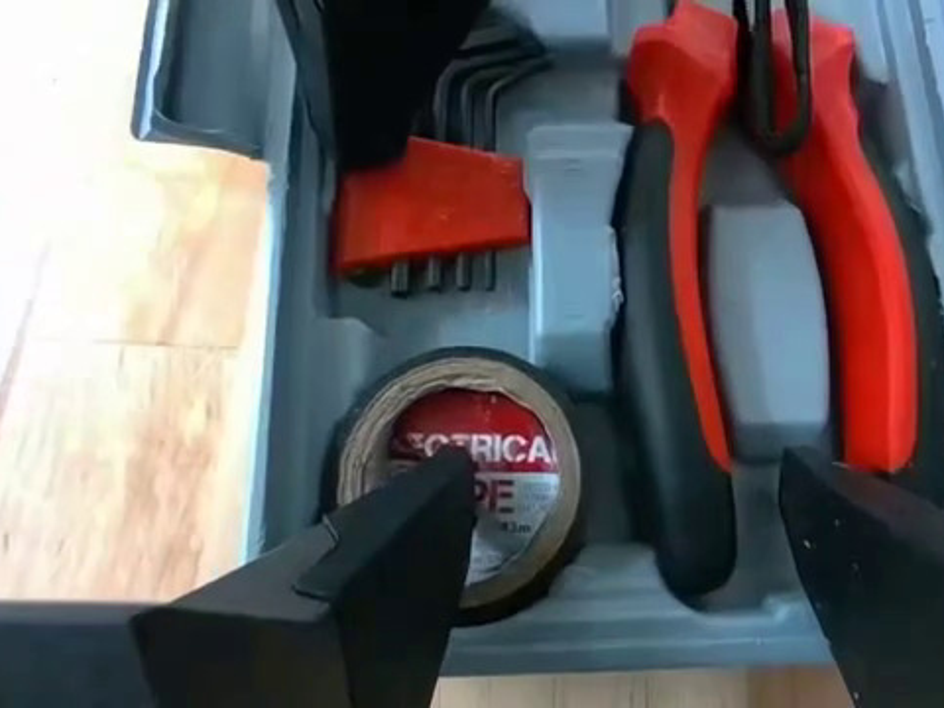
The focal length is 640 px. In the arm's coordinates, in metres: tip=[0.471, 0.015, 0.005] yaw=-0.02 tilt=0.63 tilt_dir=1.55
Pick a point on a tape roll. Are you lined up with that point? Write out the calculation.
Tape roll: at (469, 469)
Where the gripper would land, going straight down: (628, 471)
Offset right in the image ≈ -0.026 m
Offset up in the image ≈ -0.001 m
Image right, in the arm's axes = (cos(yaw), sin(yaw)) = (cos(-0.02), sin(-0.02)) = (1.000, -0.020)
Image up, in the arm's axes = (-sin(yaw), cos(yaw)) = (0.020, 1.000)
Move = offset right × image right + offset up × image up = -0.026 × (1.000, -0.020) + (-0.001) × (0.020, 1.000) = (-0.026, 0.000) m
Goal = tip + move = (0.471, 0.015) + (-0.026, 0.000) = (0.445, 0.015) m
Length of the move = √((-0.026)² + 0.000²) = 0.026 m
Lined up (within 0.02 m)? 0.026 ≥ 0.02, so no
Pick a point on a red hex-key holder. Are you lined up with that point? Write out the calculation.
Red hex-key holder: at (431, 211)
Where the gripper would land, going straight down: (628, 471)
Offset right in the image ≈ -0.035 m
Offset up in the image ≈ 0.044 m
Image right, in the arm's axes = (cos(yaw), sin(yaw)) = (cos(-0.02), sin(-0.02)) = (1.000, -0.020)
Image up, in the arm's axes = (-sin(yaw), cos(yaw)) = (0.020, 1.000)
Move = offset right × image right + offset up × image up = -0.035 × (1.000, -0.020) + 0.044 × (0.020, 1.000) = (-0.034, 0.045) m
Goal = tip + move = (0.471, 0.015) + (-0.034, 0.045) = (0.437, 0.060) m
Length of the move = √((-0.034)² + 0.045²) = 0.056 m
Lined up (within 0.02 m)? 0.056 ≥ 0.02, so no
